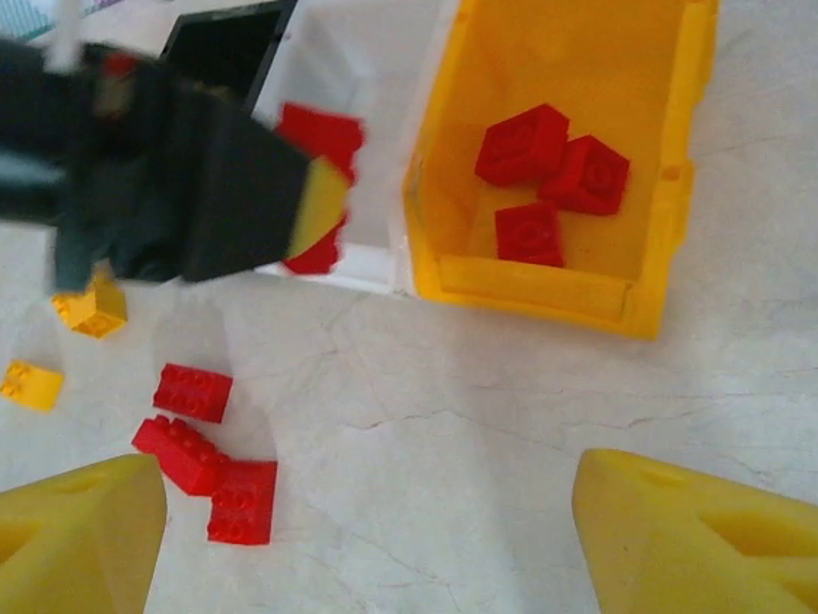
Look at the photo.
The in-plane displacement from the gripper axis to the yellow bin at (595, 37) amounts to 13.1 centimetres to the right and 4.7 centimetres up.
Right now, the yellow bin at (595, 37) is 30.9 centimetres from the gripper tips.
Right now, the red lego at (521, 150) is 25.3 centimetres from the gripper tips.
